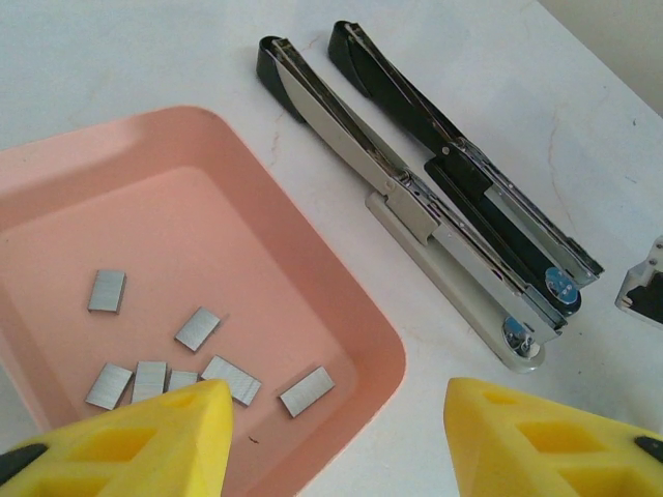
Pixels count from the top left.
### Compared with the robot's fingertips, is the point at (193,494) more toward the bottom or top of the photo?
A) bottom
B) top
A

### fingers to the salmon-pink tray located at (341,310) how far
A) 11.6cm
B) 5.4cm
A

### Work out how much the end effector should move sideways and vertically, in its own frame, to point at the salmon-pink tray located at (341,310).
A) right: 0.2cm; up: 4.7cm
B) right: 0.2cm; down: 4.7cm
B

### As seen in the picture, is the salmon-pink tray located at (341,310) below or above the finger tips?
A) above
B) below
A

